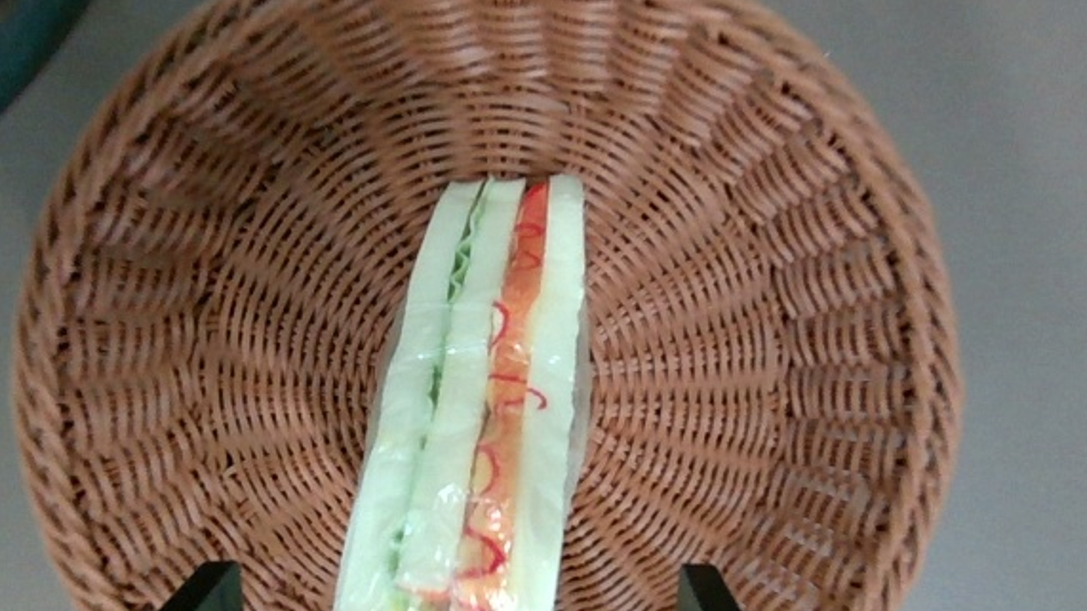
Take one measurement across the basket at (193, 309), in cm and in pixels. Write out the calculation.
True size: about 28.9 cm
Opposite edges: (16, 348), (954, 348)
Apparent size = 954 - 16 = 938 px
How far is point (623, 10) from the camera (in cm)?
22.4
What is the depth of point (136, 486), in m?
0.251
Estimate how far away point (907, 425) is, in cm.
23.1
